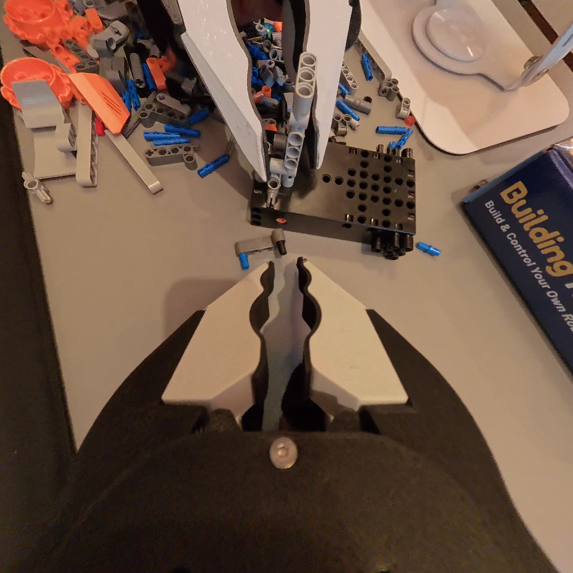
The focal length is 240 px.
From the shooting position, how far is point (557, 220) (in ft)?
0.46

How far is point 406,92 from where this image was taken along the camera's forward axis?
8.24 inches

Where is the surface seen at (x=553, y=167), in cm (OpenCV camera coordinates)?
(14.7, -6.5, 13.2)

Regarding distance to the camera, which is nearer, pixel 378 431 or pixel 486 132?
pixel 378 431

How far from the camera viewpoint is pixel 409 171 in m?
0.16

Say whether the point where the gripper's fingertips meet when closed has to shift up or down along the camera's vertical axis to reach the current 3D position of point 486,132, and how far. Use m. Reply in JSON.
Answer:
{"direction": "up", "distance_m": 0.119}

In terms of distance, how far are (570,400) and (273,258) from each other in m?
0.22

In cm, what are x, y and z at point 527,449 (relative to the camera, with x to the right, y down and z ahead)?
(15.0, 10.1, 15.0)

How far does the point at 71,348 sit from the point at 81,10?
256 mm

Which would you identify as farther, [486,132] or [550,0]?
[550,0]

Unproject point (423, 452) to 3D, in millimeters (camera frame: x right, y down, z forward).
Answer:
(30, 37, 53)

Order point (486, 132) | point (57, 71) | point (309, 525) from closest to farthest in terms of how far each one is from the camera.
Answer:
point (309, 525)
point (57, 71)
point (486, 132)

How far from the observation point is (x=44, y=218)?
0.484ft

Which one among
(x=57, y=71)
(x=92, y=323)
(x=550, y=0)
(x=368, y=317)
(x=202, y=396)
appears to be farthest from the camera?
(x=550, y=0)

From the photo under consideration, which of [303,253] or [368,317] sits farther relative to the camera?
[303,253]

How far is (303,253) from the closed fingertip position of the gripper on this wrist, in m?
0.02

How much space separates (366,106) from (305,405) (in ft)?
0.75

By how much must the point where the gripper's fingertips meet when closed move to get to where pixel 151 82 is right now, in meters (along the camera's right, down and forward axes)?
(-0.100, -0.136, 0.025)

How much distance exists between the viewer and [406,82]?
0.21 m

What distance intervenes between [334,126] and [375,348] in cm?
18.7

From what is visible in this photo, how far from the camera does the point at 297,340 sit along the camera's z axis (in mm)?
149

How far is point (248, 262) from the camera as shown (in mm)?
158

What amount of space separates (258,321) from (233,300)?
14mm

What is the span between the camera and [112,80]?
0.539 feet

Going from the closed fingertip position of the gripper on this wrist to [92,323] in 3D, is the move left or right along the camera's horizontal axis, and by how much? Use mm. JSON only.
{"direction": "left", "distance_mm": 111}

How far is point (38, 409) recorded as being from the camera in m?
0.11

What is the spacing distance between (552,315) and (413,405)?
17.5 cm
